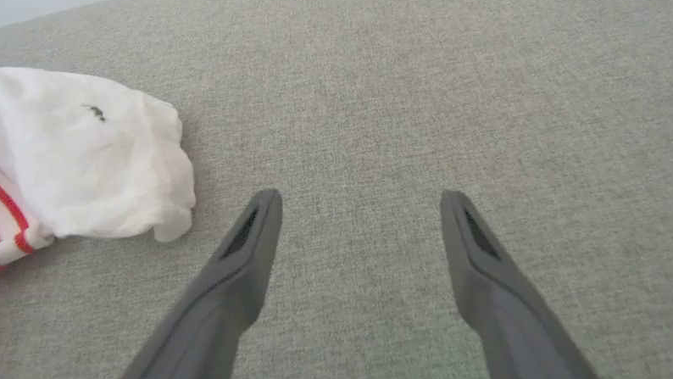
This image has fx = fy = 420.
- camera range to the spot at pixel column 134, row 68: 0.249 m
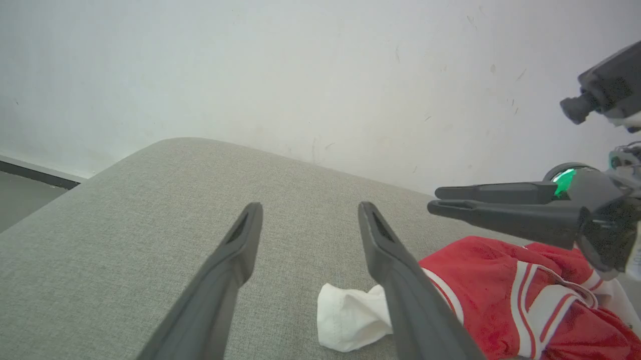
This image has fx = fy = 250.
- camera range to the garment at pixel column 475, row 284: 0.215 m
